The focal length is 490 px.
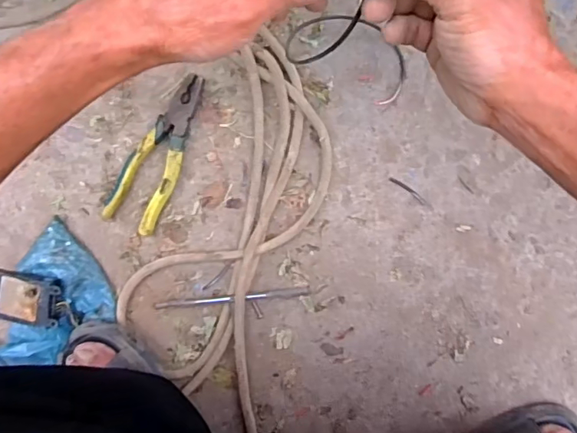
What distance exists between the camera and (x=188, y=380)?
23.67 inches

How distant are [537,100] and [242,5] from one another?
0.163 m

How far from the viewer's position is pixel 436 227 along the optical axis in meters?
0.577

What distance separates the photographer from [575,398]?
0.587m

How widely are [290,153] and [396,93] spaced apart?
0.140 meters

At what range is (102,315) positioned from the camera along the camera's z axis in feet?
1.948

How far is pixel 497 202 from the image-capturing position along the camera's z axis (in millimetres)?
572

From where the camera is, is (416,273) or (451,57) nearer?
(451,57)

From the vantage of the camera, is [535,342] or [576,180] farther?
[535,342]

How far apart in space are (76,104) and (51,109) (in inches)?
0.52

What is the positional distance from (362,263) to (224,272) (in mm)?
167

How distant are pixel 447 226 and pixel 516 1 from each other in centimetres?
35.1

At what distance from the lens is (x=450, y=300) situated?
0.588m

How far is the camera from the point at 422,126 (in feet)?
1.877

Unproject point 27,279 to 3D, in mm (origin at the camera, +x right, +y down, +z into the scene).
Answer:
(-302, 73, 577)

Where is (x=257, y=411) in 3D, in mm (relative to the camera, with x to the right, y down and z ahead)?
(-38, 242, 612)

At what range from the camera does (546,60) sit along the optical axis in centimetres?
25.9

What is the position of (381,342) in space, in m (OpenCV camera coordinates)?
(0.113, 0.151, 0.593)

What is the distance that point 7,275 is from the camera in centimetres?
57.5

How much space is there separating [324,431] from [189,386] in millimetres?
176

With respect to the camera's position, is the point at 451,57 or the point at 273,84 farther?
the point at 273,84
